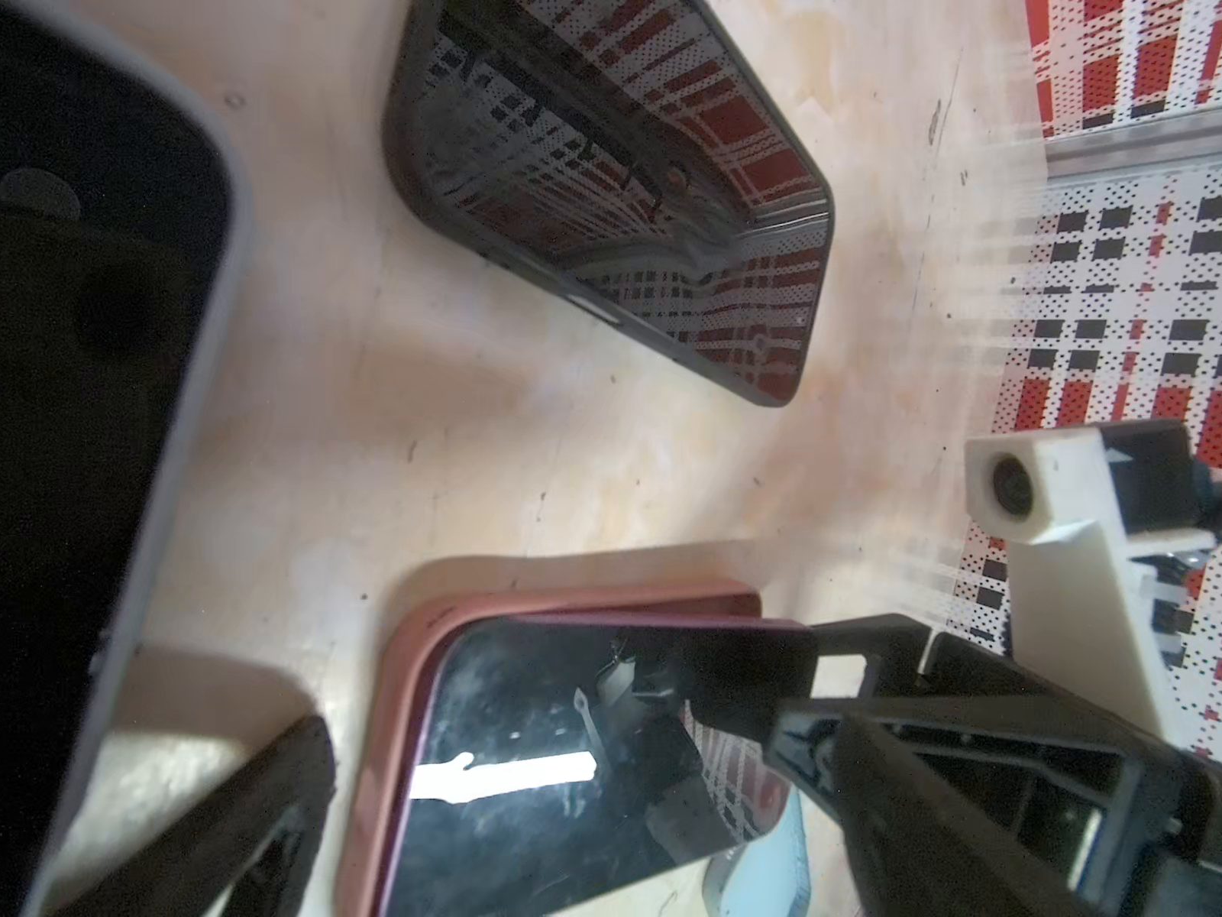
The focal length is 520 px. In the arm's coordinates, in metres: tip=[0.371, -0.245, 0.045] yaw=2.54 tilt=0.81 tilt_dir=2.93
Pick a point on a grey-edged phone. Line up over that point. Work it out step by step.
Grey-edged phone: pixel (181, 413)
Going straight down, the gripper lands at: (503, 696)
Error right in the picture ≈ -0.048 m
Error up in the picture ≈ 0.059 m
Picture right, in the arm's axes = (cos(yaw), sin(yaw)) = (cos(2.54), sin(2.54)) = (-0.824, 0.566)
Picture up, in the arm's axes = (-sin(yaw), cos(yaw)) = (-0.566, -0.824)
Move = error right · picture right + error up · picture up = -0.048 · (-0.824, 0.566) + 0.059 · (-0.566, -0.824) = (0.006, -0.076) m
Goal = tip + move = (0.371, -0.245) + (0.006, -0.076) = (0.377, -0.321) m
Length of the move = √(0.006² + (-0.076)²) = 0.076 m
Lined up to begin with (within 0.02 m)? 0.076 ≥ 0.02, so no
